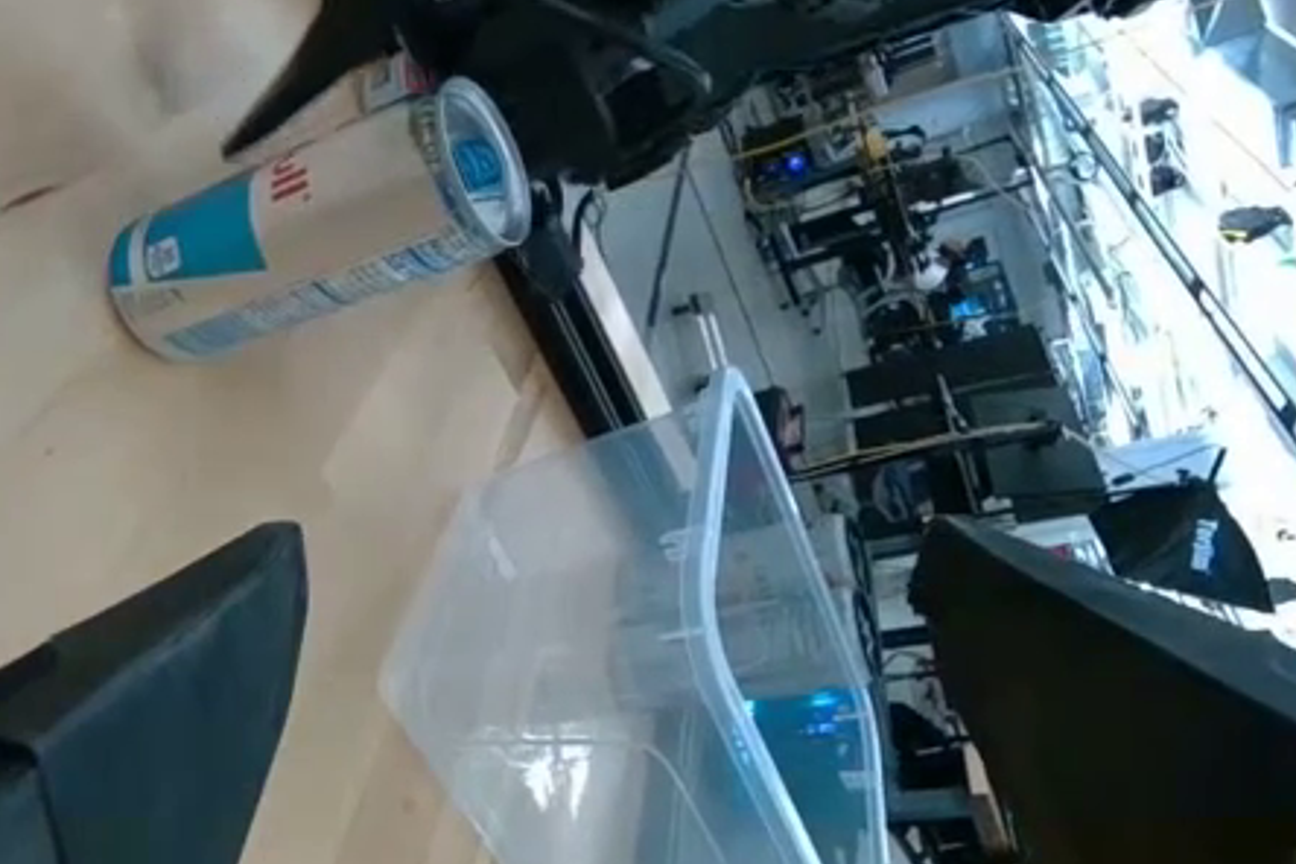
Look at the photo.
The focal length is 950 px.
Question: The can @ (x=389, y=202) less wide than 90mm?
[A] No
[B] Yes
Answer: B

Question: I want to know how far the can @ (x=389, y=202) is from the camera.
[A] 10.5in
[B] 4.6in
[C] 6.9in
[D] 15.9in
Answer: A

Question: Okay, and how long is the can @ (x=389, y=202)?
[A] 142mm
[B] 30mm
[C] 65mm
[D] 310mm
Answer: A

